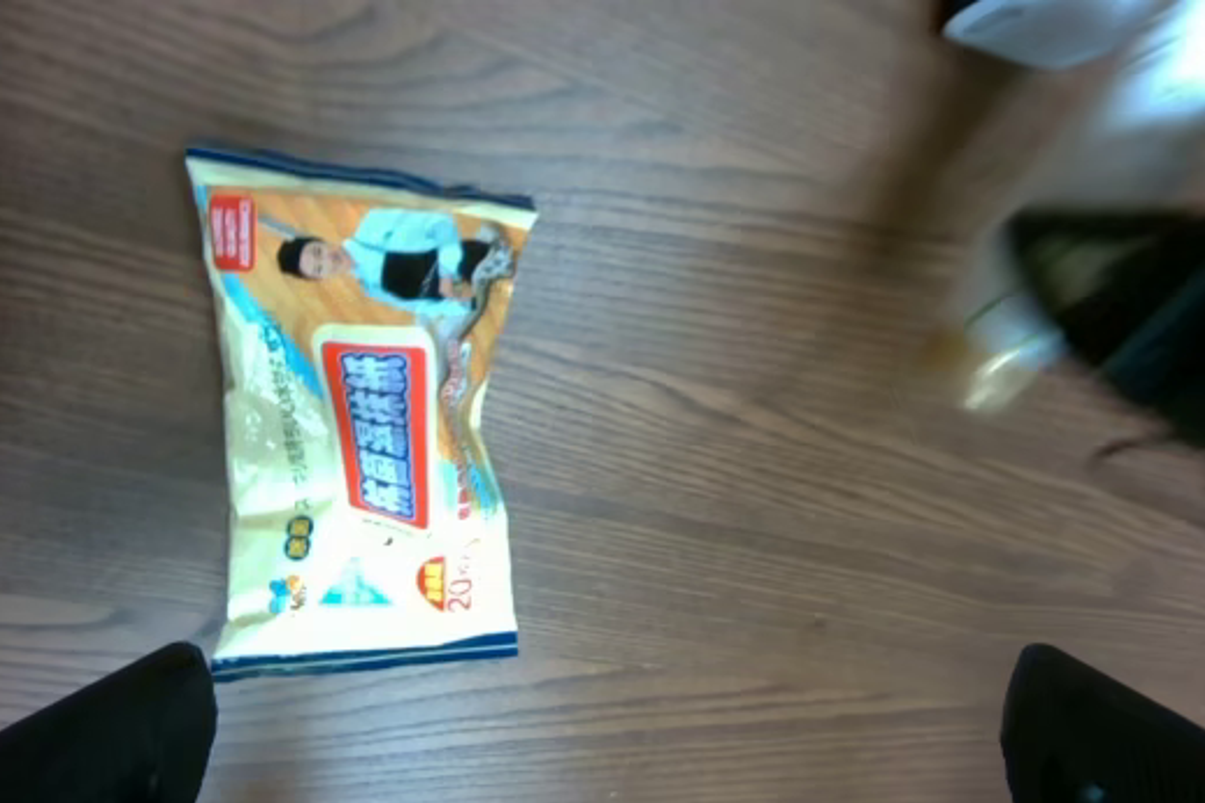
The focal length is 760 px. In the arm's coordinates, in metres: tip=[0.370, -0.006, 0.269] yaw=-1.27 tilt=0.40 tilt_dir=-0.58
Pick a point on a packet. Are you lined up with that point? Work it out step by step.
Packet: at (363, 256)
Spot straight below the gripper: (420, 393)
Gap right in the picture: about -0.020 m
Gap up in the picture: about 0.054 m
Picture right, in the arm's axes = (cos(yaw), sin(yaw)) = (cos(-1.27), sin(-1.27)) = (0.296, -0.955)
Picture up, in the arm's axes = (-sin(yaw), cos(yaw)) = (0.955, 0.296)
Move = gap right * picture right + gap up * picture up = -0.020 * (0.296, -0.955) + 0.054 * (0.955, 0.296) = (0.046, 0.035) m
New position = tip + move = (0.370, -0.006) + (0.046, 0.035) = (0.416, 0.029) m
Length of the move = sqrt(0.046^2 + 0.035^2) = 0.058 m
Lined up (within 0.02 m)? 0.058 >= 0.02, so no
